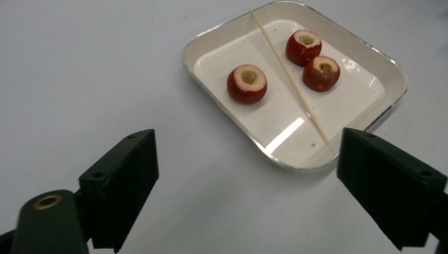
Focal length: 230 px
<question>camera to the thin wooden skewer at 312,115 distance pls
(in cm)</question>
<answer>18.2 cm</answer>
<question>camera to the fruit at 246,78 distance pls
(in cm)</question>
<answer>17.8 cm</answer>
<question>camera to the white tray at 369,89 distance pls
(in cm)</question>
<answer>20.2 cm</answer>
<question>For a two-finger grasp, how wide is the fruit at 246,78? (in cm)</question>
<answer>2.9 cm</answer>
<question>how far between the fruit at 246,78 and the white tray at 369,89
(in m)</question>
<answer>0.114 m</answer>
